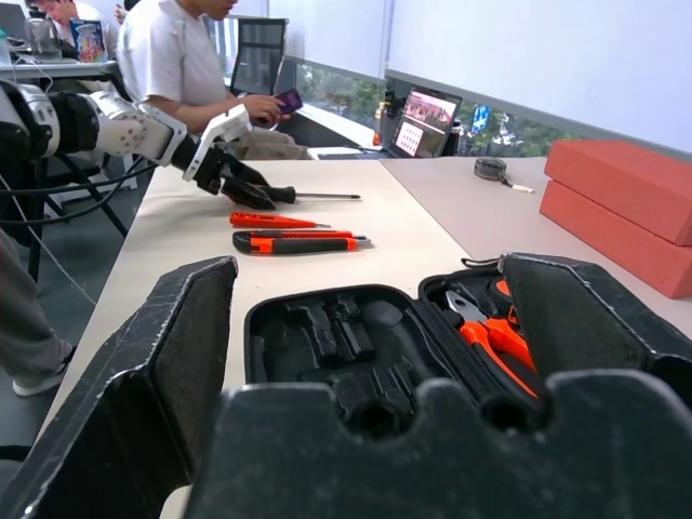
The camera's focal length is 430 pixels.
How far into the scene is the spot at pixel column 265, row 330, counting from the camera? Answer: The camera is separated from the spot at pixel column 265, row 330 by 33cm.
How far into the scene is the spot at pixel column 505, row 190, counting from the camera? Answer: The camera is separated from the spot at pixel column 505, row 190 by 70cm.
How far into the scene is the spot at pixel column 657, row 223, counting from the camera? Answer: The camera is separated from the spot at pixel column 657, row 223 by 43cm.
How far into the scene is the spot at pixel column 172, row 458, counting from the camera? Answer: The camera is separated from the spot at pixel column 172, row 458 by 6cm.
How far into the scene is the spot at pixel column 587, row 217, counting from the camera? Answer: The camera is separated from the spot at pixel column 587, row 217 by 52cm.
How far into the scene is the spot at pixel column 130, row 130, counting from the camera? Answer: The camera is separated from the spot at pixel column 130, row 130 by 46cm.
